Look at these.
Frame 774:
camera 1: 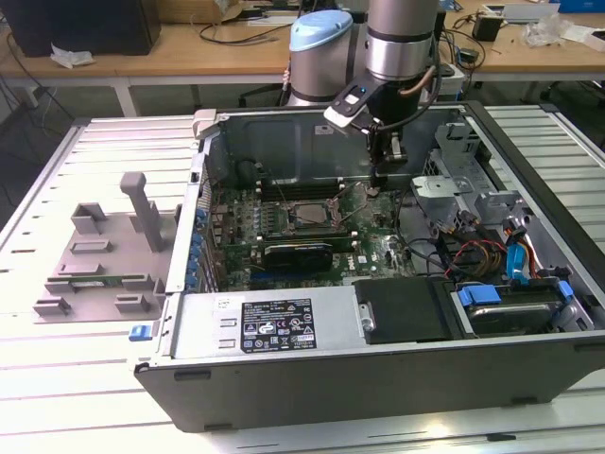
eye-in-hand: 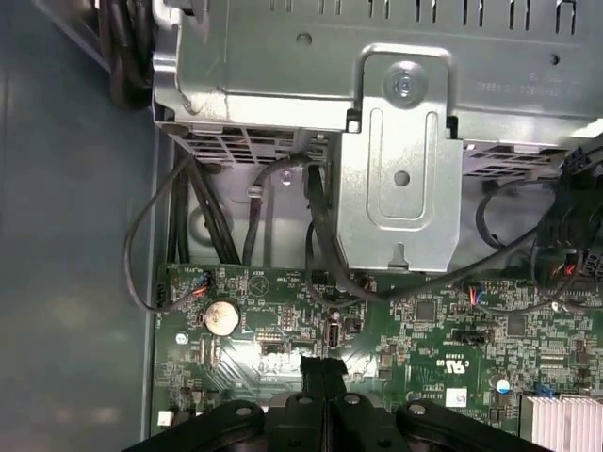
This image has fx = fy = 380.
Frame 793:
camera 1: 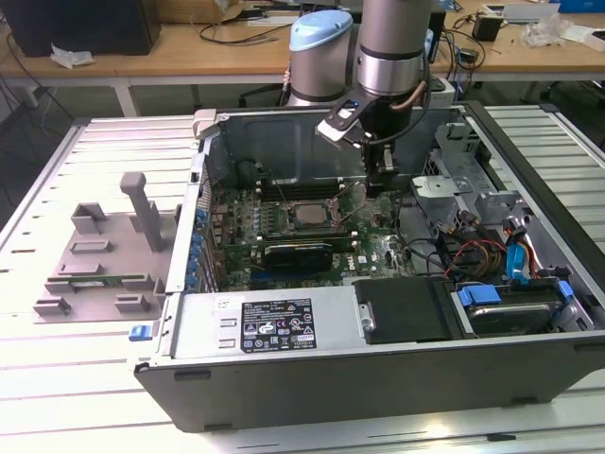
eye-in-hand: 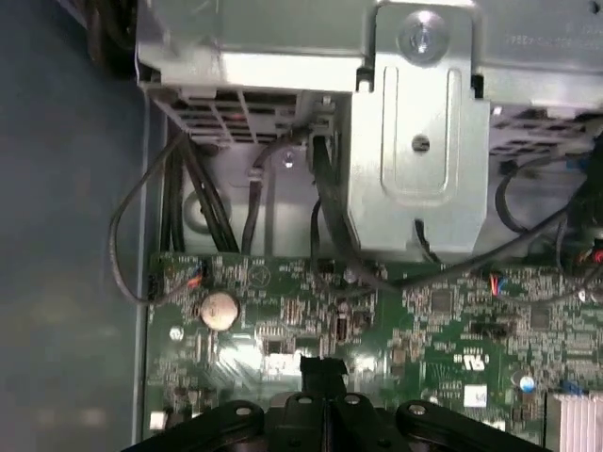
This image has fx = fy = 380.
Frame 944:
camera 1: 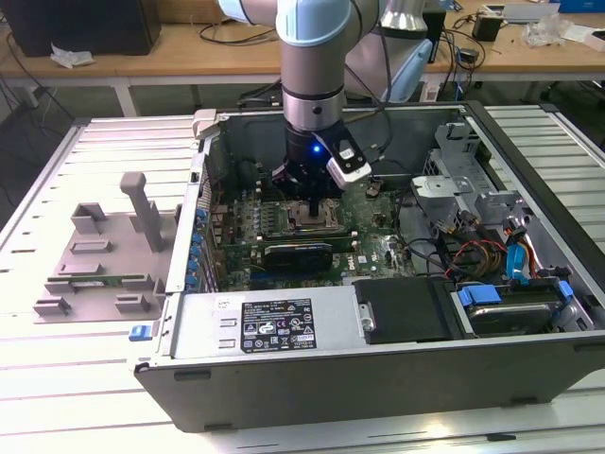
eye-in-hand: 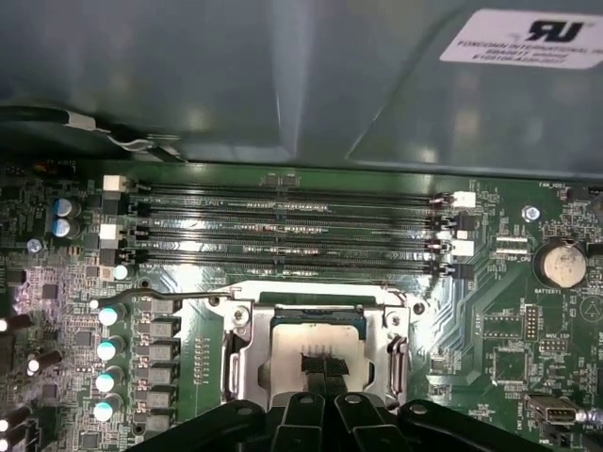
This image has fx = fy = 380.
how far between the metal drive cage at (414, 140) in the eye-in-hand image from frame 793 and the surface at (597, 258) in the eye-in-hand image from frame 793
6.3 inches.

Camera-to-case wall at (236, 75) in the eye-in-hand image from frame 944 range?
3.6 inches.

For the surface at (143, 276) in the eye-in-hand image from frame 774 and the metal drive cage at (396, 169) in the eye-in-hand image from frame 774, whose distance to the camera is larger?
The surface at (143, 276) in the eye-in-hand image from frame 774.

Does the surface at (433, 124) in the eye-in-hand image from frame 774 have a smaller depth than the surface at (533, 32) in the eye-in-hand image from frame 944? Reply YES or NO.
NO.

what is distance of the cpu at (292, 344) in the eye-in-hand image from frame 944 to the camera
6.5 inches.

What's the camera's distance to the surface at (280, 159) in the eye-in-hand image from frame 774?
8.4 inches.

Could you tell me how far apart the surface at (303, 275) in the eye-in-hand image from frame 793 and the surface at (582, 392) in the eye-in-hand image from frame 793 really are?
6.9 inches.

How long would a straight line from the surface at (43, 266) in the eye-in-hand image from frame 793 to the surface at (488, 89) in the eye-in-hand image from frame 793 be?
6.4 inches.

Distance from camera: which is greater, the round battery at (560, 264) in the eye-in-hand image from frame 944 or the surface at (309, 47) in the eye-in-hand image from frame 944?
The round battery at (560, 264) in the eye-in-hand image from frame 944.

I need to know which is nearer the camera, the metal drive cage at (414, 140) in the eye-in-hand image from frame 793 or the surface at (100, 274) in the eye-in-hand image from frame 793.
The metal drive cage at (414, 140) in the eye-in-hand image from frame 793.

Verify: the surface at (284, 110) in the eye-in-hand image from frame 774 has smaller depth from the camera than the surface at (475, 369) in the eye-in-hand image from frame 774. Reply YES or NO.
YES.

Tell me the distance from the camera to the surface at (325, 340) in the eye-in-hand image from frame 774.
9.0 inches.

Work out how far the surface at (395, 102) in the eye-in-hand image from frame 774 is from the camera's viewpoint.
5.8 inches.

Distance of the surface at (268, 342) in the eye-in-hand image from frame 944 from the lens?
6.5 inches.

